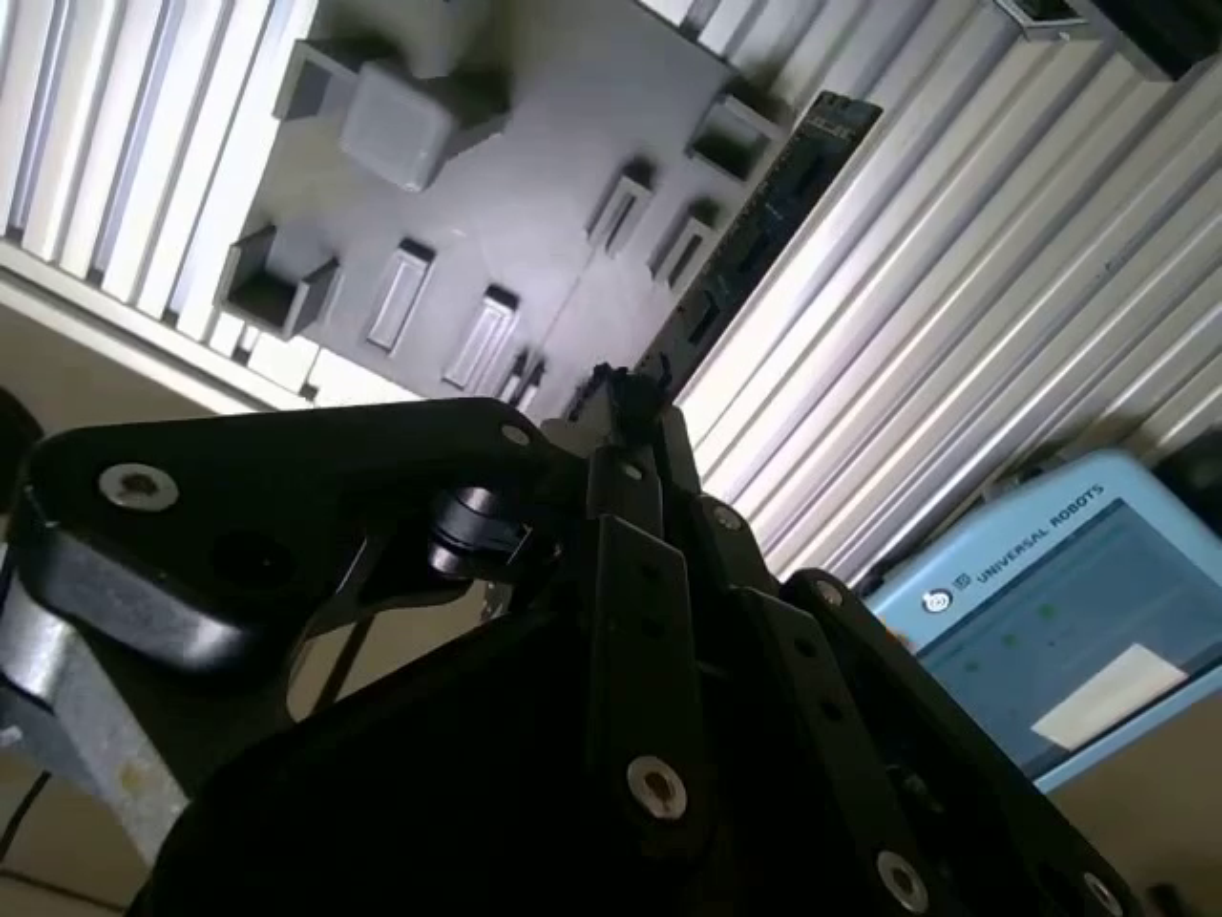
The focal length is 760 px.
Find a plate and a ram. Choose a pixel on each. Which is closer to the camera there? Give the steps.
Plate: at (514, 172), depth ≈ 35.4 cm
Ram: at (770, 205), depth ≈ 14.3 cm
Comparison: 14.3 < 35.4
Answer: ram
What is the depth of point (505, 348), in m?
0.396
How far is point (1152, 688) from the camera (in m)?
0.472
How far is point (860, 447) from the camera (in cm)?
42.6
